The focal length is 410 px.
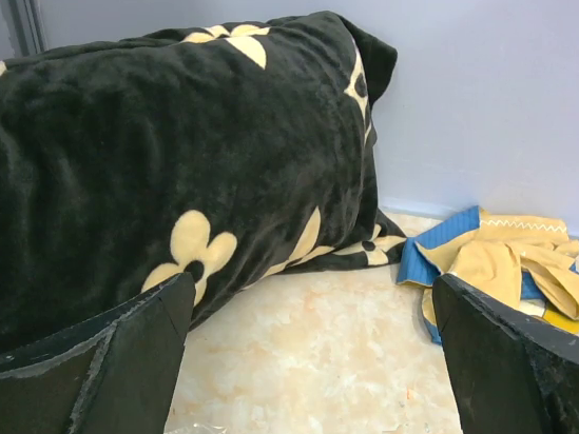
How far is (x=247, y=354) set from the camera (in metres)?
0.50

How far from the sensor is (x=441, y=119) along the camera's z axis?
67.9 centimetres

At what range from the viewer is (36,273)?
309mm

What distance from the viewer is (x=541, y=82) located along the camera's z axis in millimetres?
636

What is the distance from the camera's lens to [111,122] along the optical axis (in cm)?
34.9

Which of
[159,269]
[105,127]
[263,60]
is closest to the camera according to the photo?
[105,127]

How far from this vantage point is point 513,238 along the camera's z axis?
2.394ft

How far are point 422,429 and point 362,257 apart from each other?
0.26m

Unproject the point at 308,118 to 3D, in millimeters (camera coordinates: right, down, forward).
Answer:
(21, -108, 458)

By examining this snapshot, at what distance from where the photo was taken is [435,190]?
2.525ft

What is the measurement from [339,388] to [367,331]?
9.7cm

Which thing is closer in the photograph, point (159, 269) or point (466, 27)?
point (159, 269)

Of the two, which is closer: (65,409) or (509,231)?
(65,409)

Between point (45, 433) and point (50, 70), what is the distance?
36.6 cm

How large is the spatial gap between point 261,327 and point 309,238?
131mm

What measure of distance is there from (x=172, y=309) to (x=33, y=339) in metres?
0.27

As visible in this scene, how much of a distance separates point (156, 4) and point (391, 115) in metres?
0.38

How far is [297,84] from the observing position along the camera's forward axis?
0.46 meters

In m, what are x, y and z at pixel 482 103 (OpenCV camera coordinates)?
(0.315, -0.185, 0.660)

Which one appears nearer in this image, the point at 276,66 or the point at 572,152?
the point at 276,66

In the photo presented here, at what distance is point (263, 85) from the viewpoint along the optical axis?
0.43 meters

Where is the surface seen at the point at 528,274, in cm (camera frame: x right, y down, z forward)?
(38.2, 9.1, 63.2)

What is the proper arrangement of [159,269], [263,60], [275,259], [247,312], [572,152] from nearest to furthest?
[159,269]
[263,60]
[275,259]
[247,312]
[572,152]
